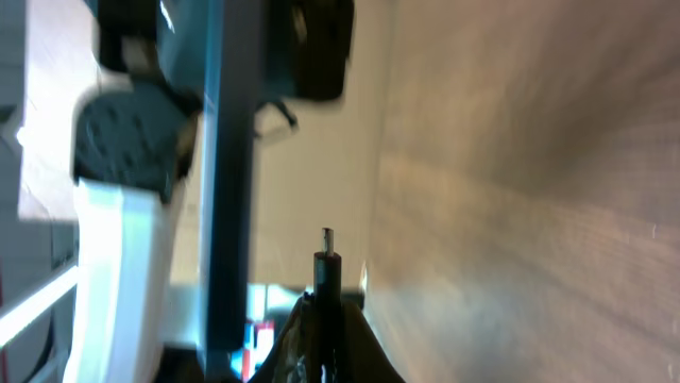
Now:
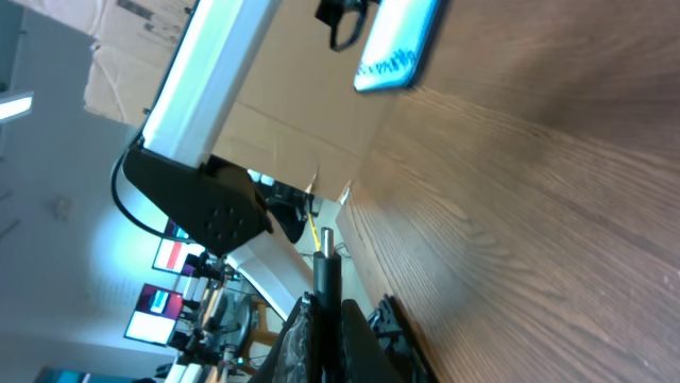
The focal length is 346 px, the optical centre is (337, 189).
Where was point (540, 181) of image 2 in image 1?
[512, 249]
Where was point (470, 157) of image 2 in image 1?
[448, 228]
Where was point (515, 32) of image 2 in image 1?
[446, 91]
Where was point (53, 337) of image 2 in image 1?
out of view
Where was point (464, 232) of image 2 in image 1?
[467, 314]
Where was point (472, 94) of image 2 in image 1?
[431, 159]
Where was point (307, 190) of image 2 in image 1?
hidden
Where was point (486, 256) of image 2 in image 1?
[493, 343]
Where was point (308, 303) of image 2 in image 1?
on the gripper
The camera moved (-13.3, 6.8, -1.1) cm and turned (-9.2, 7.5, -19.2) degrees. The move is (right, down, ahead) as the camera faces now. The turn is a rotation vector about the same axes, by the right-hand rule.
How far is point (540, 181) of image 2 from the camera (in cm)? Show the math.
Match in image 1: (512, 249)
Lens distortion: small
Without the rotation = (512, 249) rotated by (9.2, -7.5, 19.2) degrees = (438, 235)
Disparity in x = 438 − 540 = -102 px
Pixels from centre = 438 − 337 = 101 px
Depth = (focal length × move right − pixels from centre × move ahead) / disparity = (346 × (-13.3) − 101 × (-1.1)) / (-102) = (-4601.8 − (-111.1)) / (-102) = -4490.7 / (-102) = 44.0 cm
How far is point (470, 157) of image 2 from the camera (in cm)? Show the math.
Match in image 1: (448, 228)
Lens distortion: small
Without the rotation = (448, 228) rotated by (9.2, -7.5, 19.2) degrees = (391, 198)
Disparity in x = 391 − 470 = -79 px
Pixels from centre = 391 − 337 = 54 px
Depth = (focal length × move right − pixels from centre × move ahead) / disparity = (346 × (-13.3) − 54 × (-1.1)) / (-79) = (-4601.8 − (-59.4)) / (-79) = -4542.4 / (-79) = 57.5 cm
